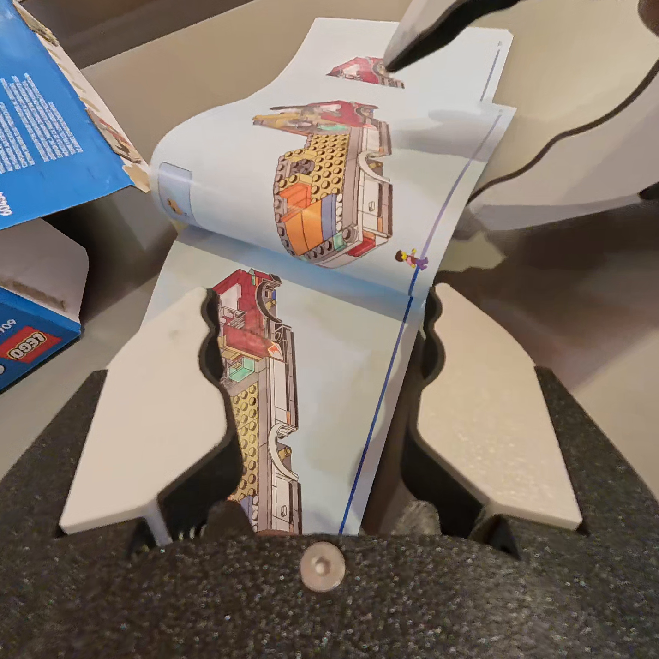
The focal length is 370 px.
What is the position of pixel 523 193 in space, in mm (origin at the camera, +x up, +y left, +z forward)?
(42, -59, 113)

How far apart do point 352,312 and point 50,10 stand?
0.392 meters

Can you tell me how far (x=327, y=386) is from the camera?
0.508 ft

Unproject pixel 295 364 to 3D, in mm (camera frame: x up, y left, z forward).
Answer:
(-14, 15, 160)

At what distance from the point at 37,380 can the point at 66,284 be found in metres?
0.052

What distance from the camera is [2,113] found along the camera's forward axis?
0.525 ft

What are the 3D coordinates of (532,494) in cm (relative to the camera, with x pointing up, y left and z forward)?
(-2.7, -3.4, 6.4)

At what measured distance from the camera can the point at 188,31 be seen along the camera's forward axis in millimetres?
266

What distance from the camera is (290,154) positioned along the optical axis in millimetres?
148

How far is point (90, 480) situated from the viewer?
0.213 feet

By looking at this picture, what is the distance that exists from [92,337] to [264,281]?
10.0cm

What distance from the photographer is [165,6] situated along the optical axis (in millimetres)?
281

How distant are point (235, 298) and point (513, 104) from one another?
0.185m

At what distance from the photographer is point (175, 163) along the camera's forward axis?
0.153m

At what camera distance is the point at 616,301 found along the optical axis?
0.160 meters

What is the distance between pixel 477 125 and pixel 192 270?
152 mm

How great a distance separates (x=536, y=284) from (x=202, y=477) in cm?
15.9

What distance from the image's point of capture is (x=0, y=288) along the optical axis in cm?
15.0
